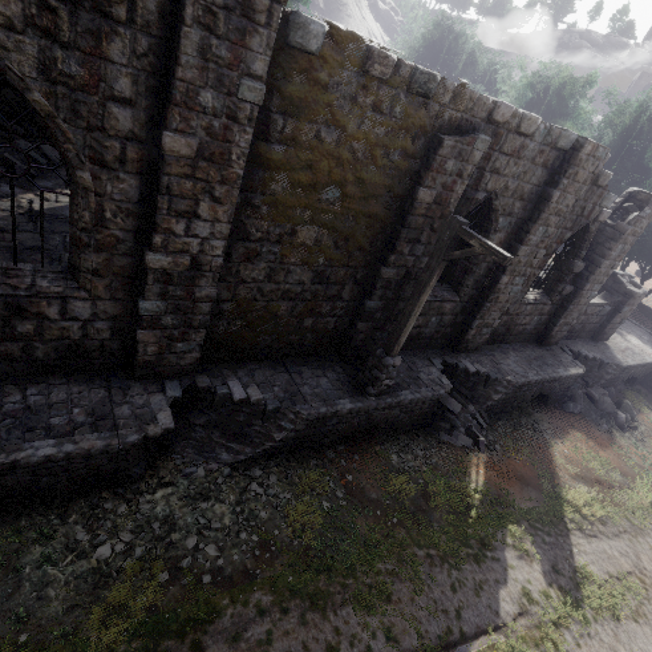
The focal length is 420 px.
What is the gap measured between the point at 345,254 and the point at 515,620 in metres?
8.33

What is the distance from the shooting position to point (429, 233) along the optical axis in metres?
10.1

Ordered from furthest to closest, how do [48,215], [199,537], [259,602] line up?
[48,215], [199,537], [259,602]

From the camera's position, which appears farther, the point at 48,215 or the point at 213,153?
the point at 48,215

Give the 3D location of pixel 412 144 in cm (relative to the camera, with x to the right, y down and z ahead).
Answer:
(177, -375, 868)

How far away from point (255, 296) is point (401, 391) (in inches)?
187

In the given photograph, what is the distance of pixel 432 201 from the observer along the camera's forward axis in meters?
9.45

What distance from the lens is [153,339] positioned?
26.8ft

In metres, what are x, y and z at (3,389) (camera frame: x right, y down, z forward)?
(-5.67, 1.11, 7.45)

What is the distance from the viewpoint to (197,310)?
8295 mm

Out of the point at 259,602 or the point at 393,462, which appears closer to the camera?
the point at 259,602

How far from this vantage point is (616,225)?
48.7ft

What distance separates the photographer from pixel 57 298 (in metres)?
7.15

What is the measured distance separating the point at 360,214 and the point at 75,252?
550cm

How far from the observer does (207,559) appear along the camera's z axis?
741 centimetres

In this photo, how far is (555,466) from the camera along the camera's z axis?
13.6 m

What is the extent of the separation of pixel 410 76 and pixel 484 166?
3.27 meters

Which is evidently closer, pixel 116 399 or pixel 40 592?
pixel 40 592

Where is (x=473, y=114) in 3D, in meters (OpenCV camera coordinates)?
(3.12, -4.49, 8.95)

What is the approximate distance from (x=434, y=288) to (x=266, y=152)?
6931 mm

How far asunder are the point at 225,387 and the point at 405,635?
573 centimetres

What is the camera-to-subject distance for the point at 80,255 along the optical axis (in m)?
6.93

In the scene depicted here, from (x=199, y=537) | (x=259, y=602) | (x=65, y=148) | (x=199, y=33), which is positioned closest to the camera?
(x=199, y=33)
